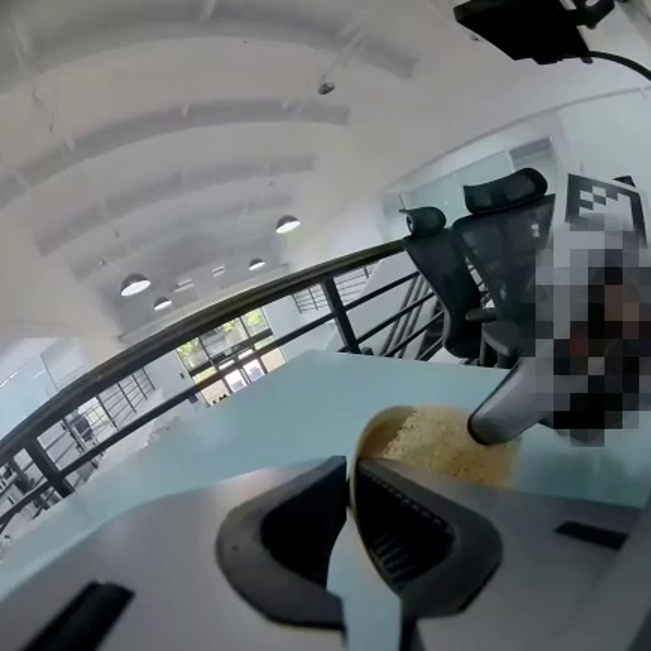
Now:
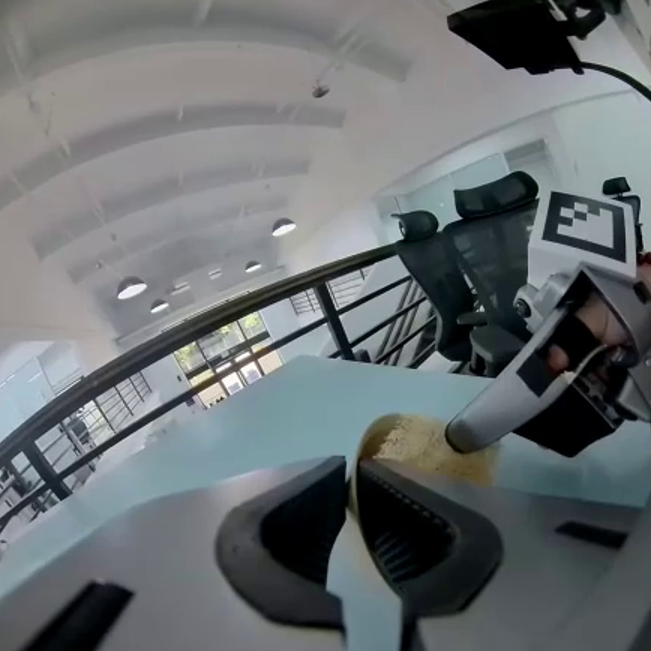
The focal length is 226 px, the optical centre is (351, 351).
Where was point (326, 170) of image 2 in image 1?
[330, 167]
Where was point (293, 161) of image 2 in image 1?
[297, 158]
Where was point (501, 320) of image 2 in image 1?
[511, 314]
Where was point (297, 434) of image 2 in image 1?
[304, 432]
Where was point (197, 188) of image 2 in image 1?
[200, 185]
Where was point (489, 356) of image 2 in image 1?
[503, 348]
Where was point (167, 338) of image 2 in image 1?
[169, 334]
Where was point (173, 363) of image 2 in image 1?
[175, 360]
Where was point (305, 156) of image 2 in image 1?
[309, 153]
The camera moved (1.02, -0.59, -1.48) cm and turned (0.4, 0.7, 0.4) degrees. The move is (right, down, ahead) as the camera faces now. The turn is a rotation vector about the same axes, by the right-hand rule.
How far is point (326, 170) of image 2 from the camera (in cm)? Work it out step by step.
Match in image 1: (330, 167)
Lens distortion: too large to triangulate
Estimated depth ≈ 378.3 cm
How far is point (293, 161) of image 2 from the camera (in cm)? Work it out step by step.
Match in image 1: (297, 158)
Lens distortion: too large to triangulate
Estimated depth ≈ 349.1 cm
